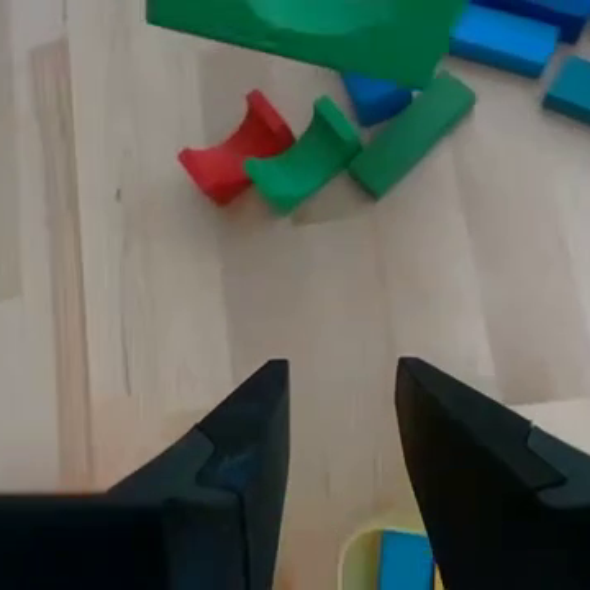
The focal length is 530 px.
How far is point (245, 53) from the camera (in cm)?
33.5
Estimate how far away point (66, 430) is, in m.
0.330
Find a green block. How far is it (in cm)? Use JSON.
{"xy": [443, 104], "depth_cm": 28.5}
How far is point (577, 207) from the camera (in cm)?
27.5
